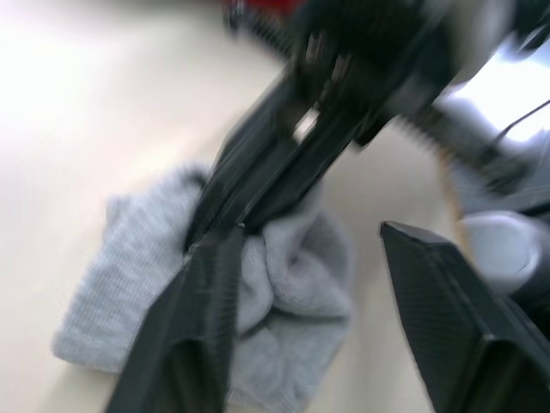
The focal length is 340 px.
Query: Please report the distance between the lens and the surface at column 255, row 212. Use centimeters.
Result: About 10.3 cm
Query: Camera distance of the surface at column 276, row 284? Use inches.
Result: About 3.9 in
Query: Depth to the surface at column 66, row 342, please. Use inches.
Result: About 3.4 in
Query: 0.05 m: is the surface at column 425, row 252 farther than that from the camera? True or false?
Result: True
